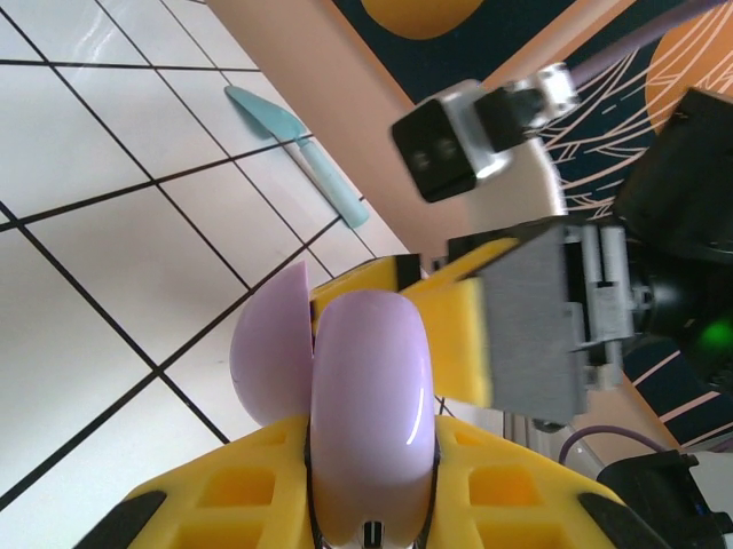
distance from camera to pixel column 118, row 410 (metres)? I'd estimate 0.209 metres.
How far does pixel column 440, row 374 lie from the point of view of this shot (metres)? Looks like 0.123 metres.
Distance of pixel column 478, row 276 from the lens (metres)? Pixel column 478, row 276 sits about 0.122 metres away.
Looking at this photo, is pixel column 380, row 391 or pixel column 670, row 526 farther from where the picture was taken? Pixel column 670, row 526.
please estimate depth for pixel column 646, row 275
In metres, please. Its depth is about 0.204 metres.
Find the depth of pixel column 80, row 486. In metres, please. It's 0.182 metres away.
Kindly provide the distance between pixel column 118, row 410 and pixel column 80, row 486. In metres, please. Approximately 0.036 metres.
